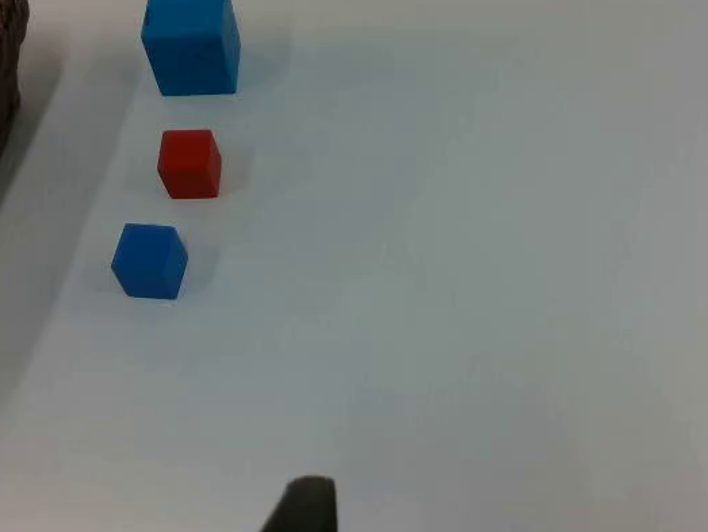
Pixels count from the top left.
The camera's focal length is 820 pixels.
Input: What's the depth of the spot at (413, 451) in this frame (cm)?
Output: Looking through the camera, the spot at (413, 451) is about 40.3 cm away.
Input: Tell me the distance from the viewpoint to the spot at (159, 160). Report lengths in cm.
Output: The spot at (159, 160) appears at a camera distance of 48.9 cm.
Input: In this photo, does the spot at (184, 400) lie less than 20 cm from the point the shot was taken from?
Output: No.
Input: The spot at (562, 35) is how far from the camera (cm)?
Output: The spot at (562, 35) sits 55.3 cm from the camera.
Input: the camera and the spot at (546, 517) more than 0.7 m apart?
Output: No.
